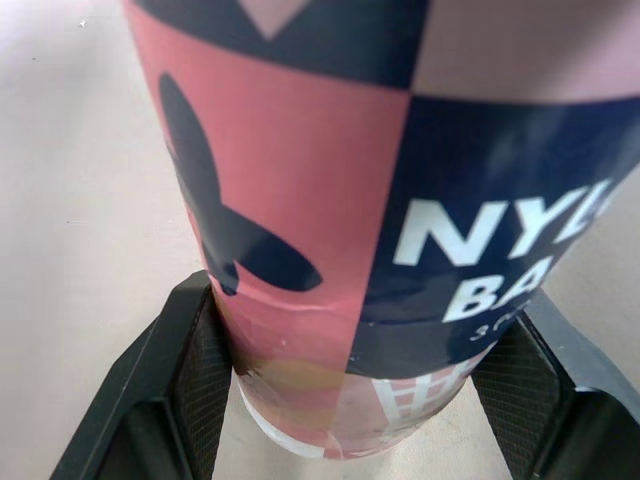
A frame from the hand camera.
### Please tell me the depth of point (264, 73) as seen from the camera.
Maybe 0.040 m.

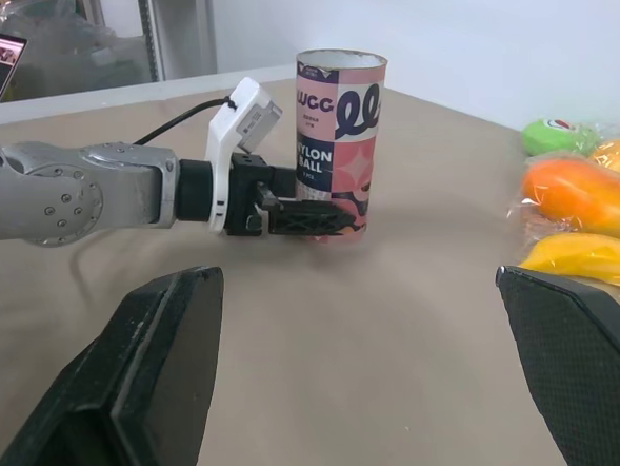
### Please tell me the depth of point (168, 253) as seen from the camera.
Maybe 0.356 m.

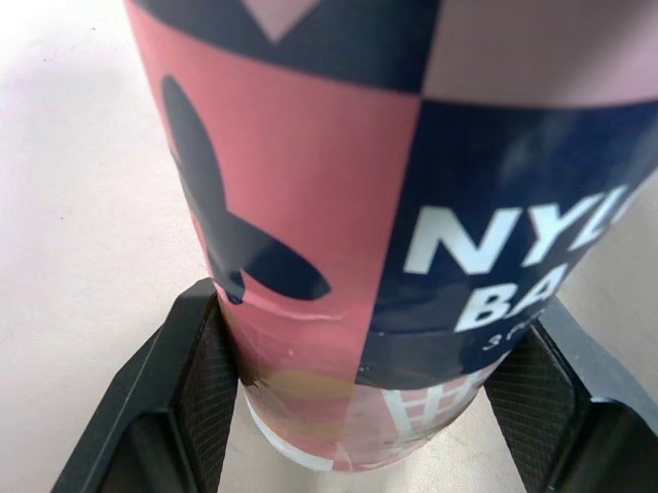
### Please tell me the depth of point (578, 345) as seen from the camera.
Maybe 0.063 m.

